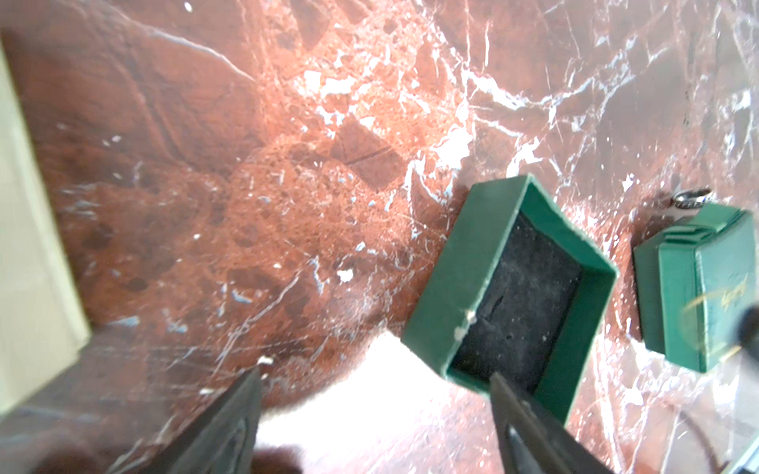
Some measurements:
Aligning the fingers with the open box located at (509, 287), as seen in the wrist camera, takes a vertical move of 1.1 cm up.
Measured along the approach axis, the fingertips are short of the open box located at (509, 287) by 3.9 cm.
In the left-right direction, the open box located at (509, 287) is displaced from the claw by 6.2 cm to the right.
